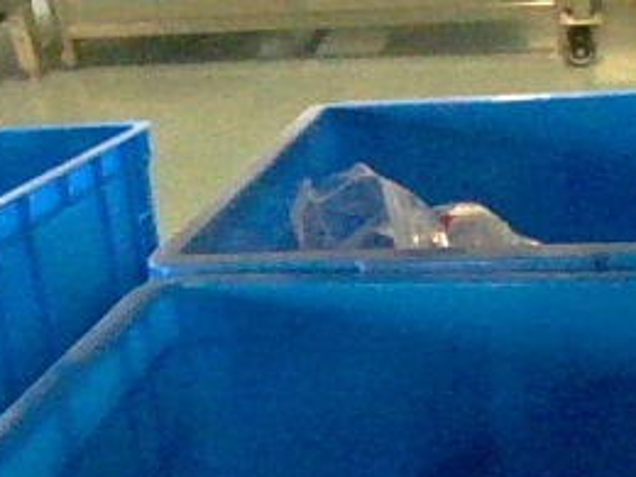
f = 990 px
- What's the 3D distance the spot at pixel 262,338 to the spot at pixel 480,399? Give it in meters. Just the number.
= 0.11
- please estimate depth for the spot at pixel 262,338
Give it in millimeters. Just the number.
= 499
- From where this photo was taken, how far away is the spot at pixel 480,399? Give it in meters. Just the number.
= 0.48
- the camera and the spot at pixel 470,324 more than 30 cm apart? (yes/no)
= yes
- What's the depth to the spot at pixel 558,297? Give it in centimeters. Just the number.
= 46
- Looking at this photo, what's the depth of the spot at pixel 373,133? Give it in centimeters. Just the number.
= 95
